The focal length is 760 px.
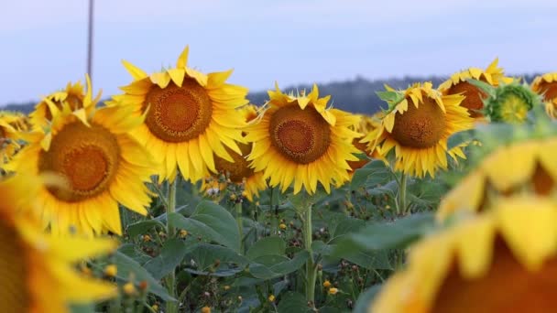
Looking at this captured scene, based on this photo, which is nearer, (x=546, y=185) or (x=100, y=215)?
(x=546, y=185)

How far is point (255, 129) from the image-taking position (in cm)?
344

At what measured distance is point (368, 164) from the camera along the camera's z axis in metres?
3.71

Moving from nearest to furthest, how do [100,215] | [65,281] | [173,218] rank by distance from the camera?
[65,281], [100,215], [173,218]

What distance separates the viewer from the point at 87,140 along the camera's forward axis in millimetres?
1958

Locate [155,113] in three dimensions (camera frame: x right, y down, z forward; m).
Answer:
(-0.46, -0.16, 2.84)

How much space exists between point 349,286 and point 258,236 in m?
0.98

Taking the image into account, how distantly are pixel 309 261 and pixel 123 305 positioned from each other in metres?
0.75

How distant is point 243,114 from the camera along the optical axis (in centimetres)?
312

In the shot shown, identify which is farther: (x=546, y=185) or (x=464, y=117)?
(x=464, y=117)

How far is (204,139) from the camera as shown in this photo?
2.96 m

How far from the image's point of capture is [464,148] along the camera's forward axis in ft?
12.4

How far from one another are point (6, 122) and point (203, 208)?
2.81 metres

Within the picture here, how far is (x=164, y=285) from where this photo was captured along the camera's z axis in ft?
9.22

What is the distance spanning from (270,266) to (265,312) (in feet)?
1.01

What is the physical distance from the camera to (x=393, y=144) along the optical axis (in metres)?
3.56

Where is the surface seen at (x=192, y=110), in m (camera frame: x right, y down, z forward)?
(-0.33, -0.18, 2.90)

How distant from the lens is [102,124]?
195 centimetres

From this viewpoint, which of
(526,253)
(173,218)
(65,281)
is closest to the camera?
(526,253)

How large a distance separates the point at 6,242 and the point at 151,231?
263 cm

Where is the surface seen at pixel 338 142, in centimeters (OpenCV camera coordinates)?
(27, -6, 344)

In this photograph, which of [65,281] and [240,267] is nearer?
[65,281]

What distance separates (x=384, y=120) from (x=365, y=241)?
8.57 feet
